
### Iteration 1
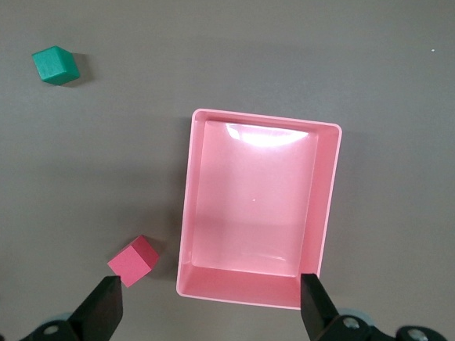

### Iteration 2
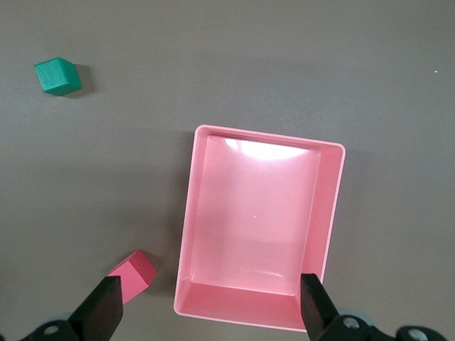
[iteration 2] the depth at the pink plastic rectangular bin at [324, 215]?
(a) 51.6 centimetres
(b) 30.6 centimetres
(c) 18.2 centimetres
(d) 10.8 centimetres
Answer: a
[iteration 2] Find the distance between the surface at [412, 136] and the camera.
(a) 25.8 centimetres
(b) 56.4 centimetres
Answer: b
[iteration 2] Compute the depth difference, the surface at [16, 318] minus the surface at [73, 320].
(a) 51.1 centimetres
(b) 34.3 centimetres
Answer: a
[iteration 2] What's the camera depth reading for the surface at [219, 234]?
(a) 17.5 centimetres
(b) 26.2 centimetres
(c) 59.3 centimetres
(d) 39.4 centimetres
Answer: c
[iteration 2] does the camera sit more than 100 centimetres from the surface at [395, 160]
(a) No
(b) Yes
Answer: a
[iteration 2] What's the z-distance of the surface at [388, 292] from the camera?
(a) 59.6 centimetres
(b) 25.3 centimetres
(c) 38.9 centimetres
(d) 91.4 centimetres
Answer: a
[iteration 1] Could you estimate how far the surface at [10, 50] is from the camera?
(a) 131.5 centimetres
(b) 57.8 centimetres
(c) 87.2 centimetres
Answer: b
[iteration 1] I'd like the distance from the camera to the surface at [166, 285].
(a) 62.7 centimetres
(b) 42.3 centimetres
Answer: a
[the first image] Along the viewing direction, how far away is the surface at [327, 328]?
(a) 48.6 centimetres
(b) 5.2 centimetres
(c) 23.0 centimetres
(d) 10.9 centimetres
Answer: d
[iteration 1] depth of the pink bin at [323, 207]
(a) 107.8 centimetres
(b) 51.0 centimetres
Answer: b
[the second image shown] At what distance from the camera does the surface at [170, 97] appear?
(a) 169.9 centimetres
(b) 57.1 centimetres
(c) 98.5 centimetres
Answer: b
